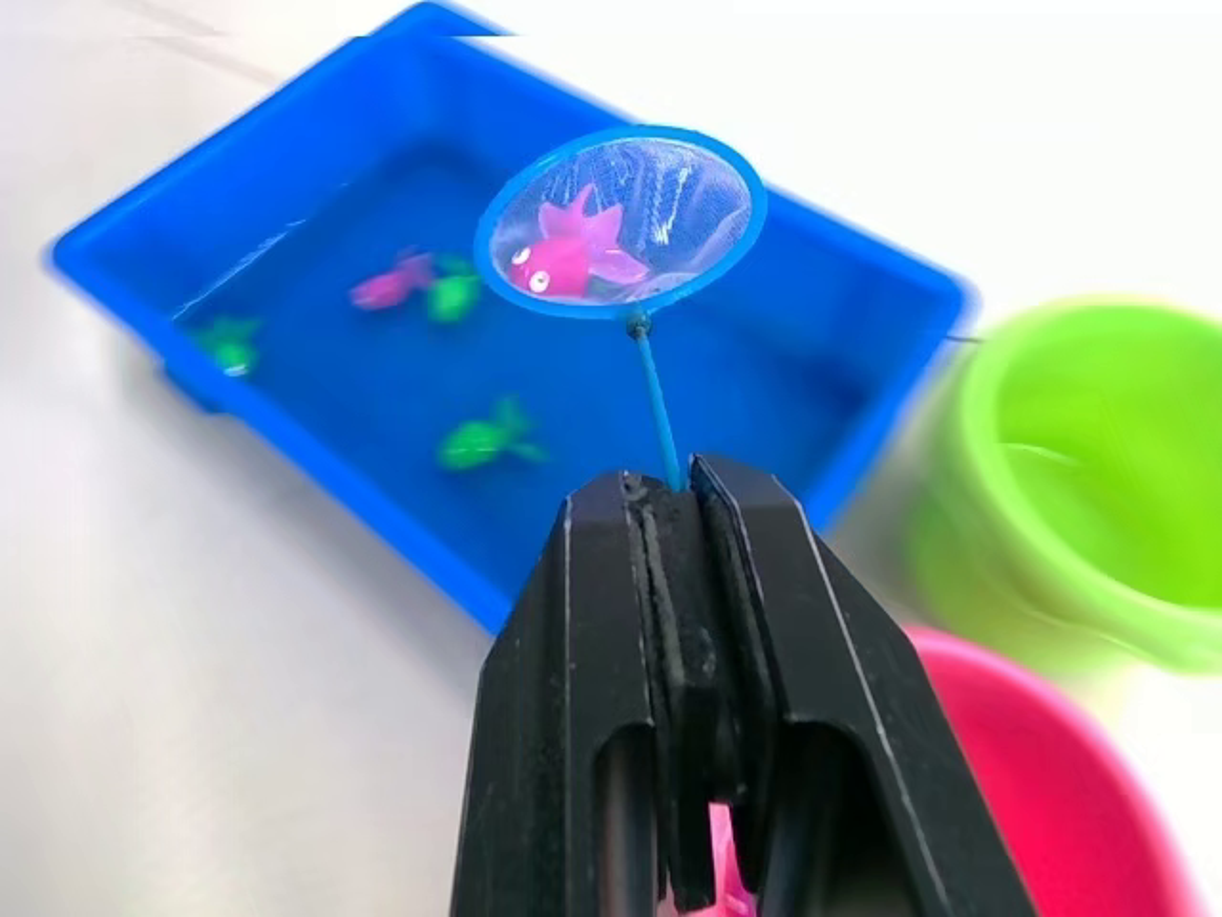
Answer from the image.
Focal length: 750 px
Of the pink fish at column 579, row 249 and the blue tub, the more distant from the viewpoint is the blue tub.
The green toy fish at column 451, row 295 measures 0.021 meters across.
The photo places the green toy fish at column 451, row 295 at a depth of 0.309 meters.
